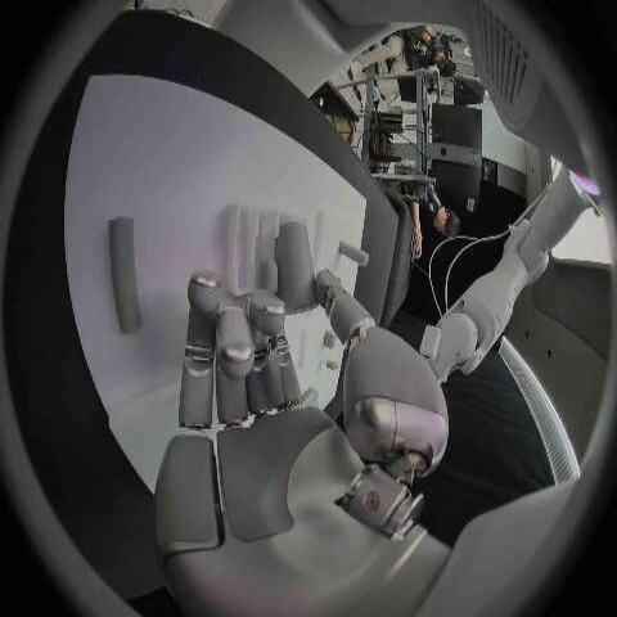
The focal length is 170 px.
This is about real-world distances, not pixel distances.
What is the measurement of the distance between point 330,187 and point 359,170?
11.1cm

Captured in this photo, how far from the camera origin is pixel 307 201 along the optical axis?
17.4cm

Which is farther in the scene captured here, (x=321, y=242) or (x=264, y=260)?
(x=321, y=242)

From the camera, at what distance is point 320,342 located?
272 mm

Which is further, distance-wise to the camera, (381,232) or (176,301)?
(381,232)

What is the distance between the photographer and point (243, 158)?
10.8 cm

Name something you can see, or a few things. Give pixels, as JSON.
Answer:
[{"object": "short grey bar", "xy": [124, 273]}]

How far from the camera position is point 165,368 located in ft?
0.328

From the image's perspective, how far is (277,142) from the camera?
0.125 metres

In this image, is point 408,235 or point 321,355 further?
point 408,235

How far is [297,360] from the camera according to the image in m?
0.233

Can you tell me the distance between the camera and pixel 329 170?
0.628 ft

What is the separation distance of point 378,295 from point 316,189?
45.8cm

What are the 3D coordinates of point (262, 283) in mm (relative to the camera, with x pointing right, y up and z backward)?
(-36, 17, -149)

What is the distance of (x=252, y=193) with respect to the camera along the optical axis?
0.406 ft

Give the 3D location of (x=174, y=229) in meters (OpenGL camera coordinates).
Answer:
(-0.082, 0.039, -0.087)

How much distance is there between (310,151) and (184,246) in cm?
15.2
